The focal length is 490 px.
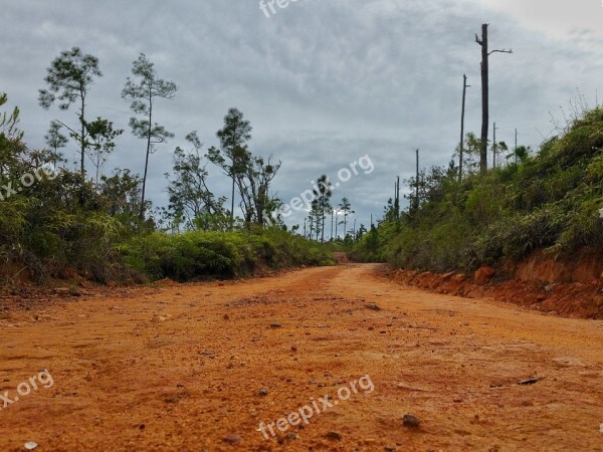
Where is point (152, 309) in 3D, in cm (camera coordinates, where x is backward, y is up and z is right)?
(-654, -109, -193)

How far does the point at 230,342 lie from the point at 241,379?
116cm

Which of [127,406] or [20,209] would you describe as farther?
[20,209]

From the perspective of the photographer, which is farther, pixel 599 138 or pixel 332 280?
pixel 332 280

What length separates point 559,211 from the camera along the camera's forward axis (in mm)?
8868

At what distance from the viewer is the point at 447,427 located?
1965 millimetres

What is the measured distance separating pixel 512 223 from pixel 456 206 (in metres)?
7.05

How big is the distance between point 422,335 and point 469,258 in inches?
300

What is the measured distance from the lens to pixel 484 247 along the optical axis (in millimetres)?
10365

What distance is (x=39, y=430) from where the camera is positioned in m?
2.16

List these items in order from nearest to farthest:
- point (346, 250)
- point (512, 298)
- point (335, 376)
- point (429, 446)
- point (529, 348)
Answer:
1. point (429, 446)
2. point (335, 376)
3. point (529, 348)
4. point (512, 298)
5. point (346, 250)

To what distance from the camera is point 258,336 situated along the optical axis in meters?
4.12

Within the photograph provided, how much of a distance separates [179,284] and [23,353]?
8.66 metres

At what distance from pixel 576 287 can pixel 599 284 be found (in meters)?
0.38

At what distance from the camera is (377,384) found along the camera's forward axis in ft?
8.37

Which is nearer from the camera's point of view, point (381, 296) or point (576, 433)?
point (576, 433)

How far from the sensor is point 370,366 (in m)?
2.92

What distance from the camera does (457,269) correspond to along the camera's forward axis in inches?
466

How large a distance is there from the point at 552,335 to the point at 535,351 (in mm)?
1006

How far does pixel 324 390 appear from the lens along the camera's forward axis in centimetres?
250

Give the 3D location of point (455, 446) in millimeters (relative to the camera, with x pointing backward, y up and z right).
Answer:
(-1801, -832, 582)

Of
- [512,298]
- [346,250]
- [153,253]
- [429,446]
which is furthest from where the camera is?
[346,250]

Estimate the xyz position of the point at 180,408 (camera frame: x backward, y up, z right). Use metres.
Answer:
(-2.32, -0.85, -0.56)
